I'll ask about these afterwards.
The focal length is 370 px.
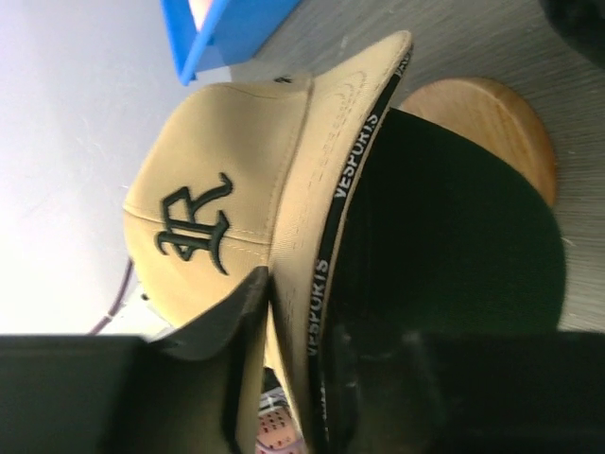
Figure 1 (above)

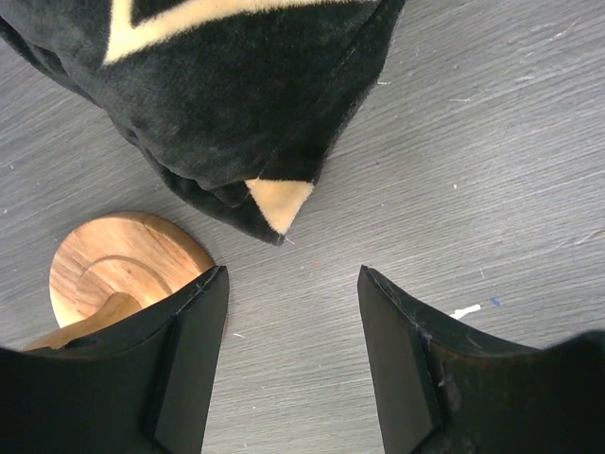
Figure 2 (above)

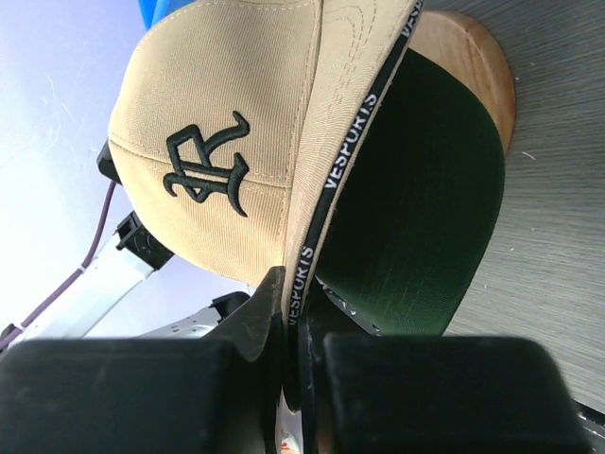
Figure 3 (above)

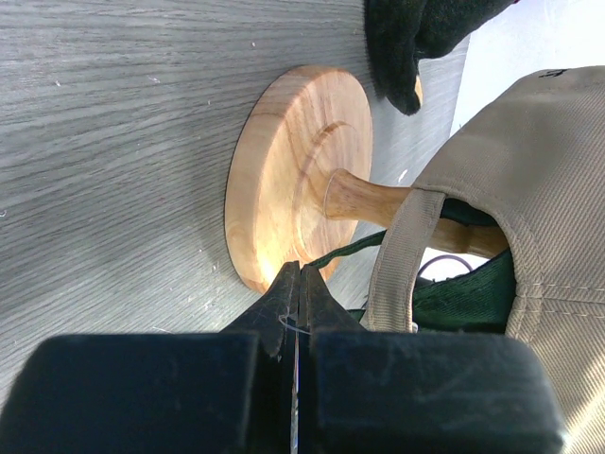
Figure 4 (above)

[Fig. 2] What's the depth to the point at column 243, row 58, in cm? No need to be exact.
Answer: 17 centimetres.
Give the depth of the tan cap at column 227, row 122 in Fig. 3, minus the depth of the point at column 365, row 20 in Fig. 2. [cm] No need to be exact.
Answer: -4 centimetres.
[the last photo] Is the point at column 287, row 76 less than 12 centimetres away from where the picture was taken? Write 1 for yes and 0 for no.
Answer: 0
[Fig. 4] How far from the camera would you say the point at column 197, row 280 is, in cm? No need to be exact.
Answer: 19 centimetres.
